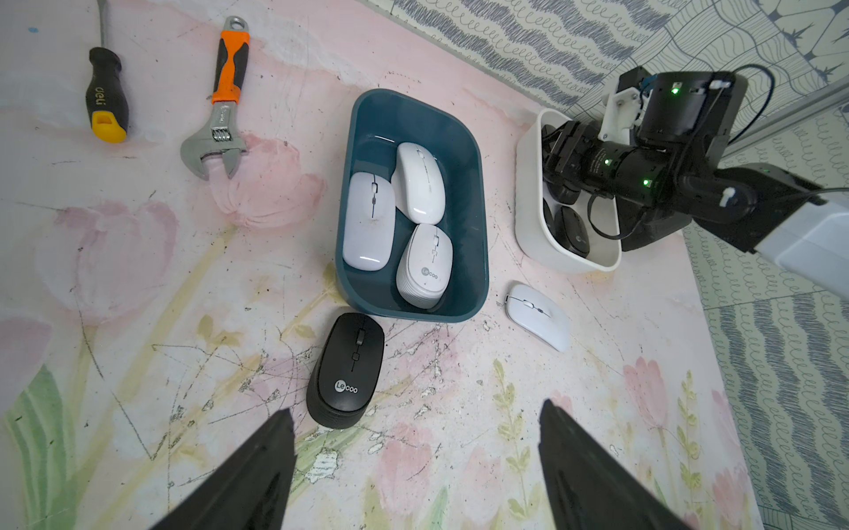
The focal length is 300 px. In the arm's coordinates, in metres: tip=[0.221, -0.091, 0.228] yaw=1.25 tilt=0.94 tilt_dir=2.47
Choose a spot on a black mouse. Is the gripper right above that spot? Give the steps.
Black mouse: at (343, 381)
Where the gripper would land: (323, 403)
Error right in the image ~ 0.015 m
Error up in the image ~ 0.016 m
Image right, in the arm's axes = (cos(yaw), sin(yaw)) = (cos(1.25), sin(1.25)) = (0.315, 0.949)
Image up, in the arm's axes = (-sin(yaw), cos(yaw)) = (-0.949, 0.315)
Move = error right * image right + error up * image up = 0.015 * (0.315, 0.949) + 0.016 * (-0.949, 0.315) = (-0.010, 0.019) m
Goal = tip + move = (0.221, -0.091) + (-0.010, 0.019) = (0.211, -0.072) m
Length of the move = sqrt((-0.010)**2 + 0.019**2) = 0.021 m
Lined up (within 0.02 m)? 0.021 >= 0.02, so no
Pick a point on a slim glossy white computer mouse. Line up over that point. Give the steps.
Slim glossy white computer mouse: at (532, 310)
Where the gripper would land: (323, 403)
Error right in the image ~ 0.256 m
Error up in the image ~ 0.102 m
Image right, in the arm's axes = (cos(yaw), sin(yaw)) = (cos(1.25), sin(1.25)) = (0.315, 0.949)
Image up, in the arm's axes = (-sin(yaw), cos(yaw)) = (-0.949, 0.315)
Move = error right * image right + error up * image up = 0.256 * (0.315, 0.949) + 0.102 * (-0.949, 0.315) = (-0.016, 0.275) m
Goal = tip + move = (0.221, -0.091) + (-0.016, 0.275) = (0.205, 0.184) m
Length of the move = sqrt((-0.016)**2 + 0.275**2) = 0.275 m
Lined up to begin with (within 0.02 m)? 0.275 >= 0.02, so no
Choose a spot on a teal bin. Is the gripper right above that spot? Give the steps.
Teal bin: at (390, 120)
Where the gripper would land: (323, 403)
Error right in the image ~ 0.042 m
Error up in the image ~ 0.301 m
Image right, in the arm's axes = (cos(yaw), sin(yaw)) = (cos(1.25), sin(1.25)) = (0.315, 0.949)
Image up, in the arm's axes = (-sin(yaw), cos(yaw)) = (-0.949, 0.315)
Move = error right * image right + error up * image up = 0.042 * (0.315, 0.949) + 0.301 * (-0.949, 0.315) = (-0.272, 0.135) m
Goal = tip + move = (0.221, -0.091) + (-0.272, 0.135) = (-0.051, 0.044) m
Length of the move = sqrt((-0.272)**2 + 0.135**2) = 0.304 m
Lined up (within 0.02 m)? 0.304 >= 0.02, so no
